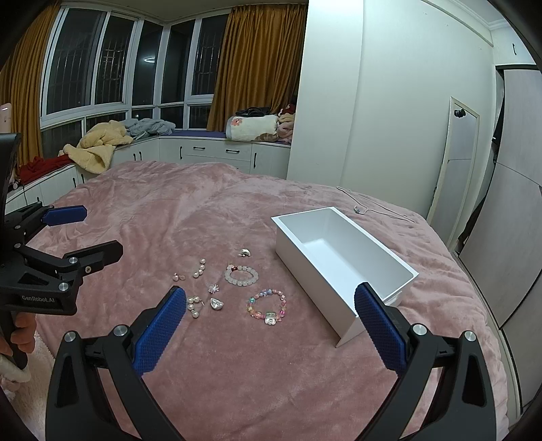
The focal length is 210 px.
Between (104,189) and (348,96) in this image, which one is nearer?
(104,189)

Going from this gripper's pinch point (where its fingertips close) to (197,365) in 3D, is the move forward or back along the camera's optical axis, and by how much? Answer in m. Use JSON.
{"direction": "forward", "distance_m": 0.117}

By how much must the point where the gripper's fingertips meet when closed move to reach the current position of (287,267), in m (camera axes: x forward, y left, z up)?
(0.333, -0.037, -0.057)

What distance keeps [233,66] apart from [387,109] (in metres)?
1.633

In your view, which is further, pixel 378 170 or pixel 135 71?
pixel 135 71

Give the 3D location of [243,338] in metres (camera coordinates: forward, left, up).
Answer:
(0.303, 0.046, -0.183)

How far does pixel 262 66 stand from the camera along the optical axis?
1779 mm

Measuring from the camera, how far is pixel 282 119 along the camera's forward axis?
1644 mm

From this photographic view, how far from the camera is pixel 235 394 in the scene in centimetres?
21.8

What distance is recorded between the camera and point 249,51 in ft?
5.467

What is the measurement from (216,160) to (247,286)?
66.53 inches

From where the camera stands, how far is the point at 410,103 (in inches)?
41.24

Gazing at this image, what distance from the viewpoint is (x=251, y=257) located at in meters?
0.480

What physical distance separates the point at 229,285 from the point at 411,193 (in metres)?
1.567

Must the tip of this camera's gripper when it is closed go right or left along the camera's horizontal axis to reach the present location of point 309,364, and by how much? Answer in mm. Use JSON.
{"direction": "right", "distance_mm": 60}

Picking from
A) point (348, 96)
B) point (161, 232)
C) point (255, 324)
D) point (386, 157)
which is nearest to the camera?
point (255, 324)

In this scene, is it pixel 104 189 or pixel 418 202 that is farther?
pixel 418 202

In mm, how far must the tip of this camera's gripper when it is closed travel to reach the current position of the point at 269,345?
231

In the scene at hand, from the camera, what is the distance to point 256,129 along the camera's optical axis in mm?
1617

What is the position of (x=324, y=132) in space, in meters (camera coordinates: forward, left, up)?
(1.262, -0.354, 0.619)

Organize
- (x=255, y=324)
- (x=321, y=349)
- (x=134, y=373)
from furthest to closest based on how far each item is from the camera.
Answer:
(x=255, y=324)
(x=321, y=349)
(x=134, y=373)

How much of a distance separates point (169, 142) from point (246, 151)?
2.847 ft

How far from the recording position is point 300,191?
84.3 centimetres

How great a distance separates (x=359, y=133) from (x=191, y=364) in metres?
1.493

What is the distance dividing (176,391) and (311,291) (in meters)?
0.297

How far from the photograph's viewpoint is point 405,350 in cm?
5.7

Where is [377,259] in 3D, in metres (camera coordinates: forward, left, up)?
(0.405, -0.231, -0.074)
